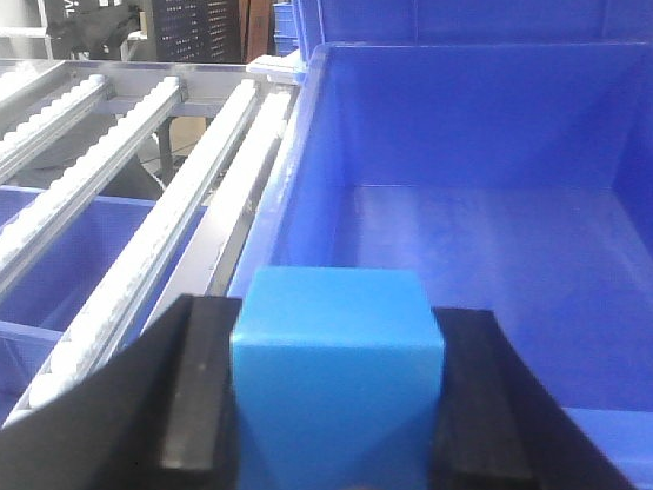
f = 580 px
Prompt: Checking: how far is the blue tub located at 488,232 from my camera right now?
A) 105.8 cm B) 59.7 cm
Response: B) 59.7 cm

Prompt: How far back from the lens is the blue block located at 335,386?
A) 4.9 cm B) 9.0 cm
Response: B) 9.0 cm

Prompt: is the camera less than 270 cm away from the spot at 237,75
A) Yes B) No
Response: A) Yes

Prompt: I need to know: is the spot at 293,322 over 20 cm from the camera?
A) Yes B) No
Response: B) No

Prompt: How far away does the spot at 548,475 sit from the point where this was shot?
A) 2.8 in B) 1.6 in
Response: A) 2.8 in

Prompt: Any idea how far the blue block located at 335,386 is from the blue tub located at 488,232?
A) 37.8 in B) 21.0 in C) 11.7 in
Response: B) 21.0 in

